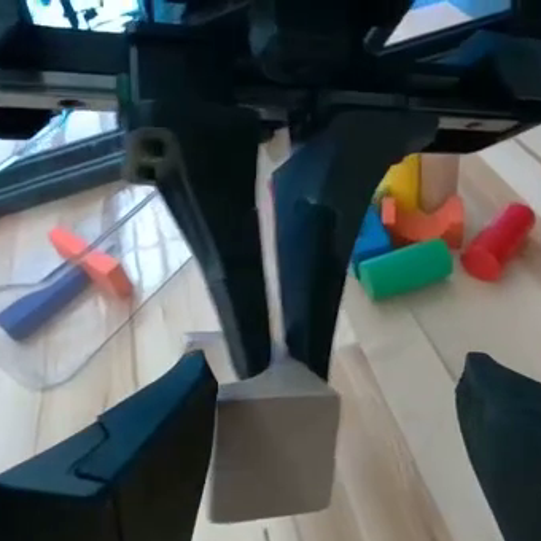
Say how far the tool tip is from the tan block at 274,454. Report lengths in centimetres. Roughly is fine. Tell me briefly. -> Roughly 2 centimeters.
